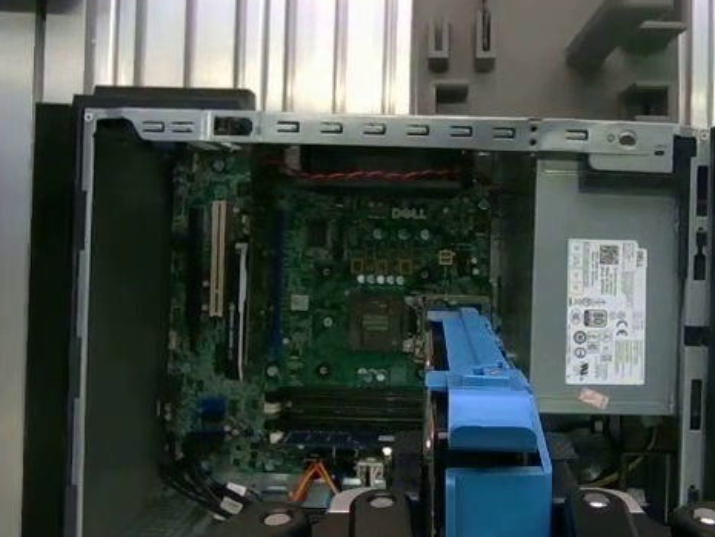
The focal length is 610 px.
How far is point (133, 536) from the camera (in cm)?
39.8
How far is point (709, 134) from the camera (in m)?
0.32
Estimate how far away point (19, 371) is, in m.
0.48
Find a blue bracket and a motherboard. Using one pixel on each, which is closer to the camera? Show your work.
Blue bracket: pixel (497, 503), depth ≈ 12.3 cm
Motherboard: pixel (309, 276), depth ≈ 46.7 cm
Compare the depths: 12.3 < 46.7
Closer to the camera: blue bracket
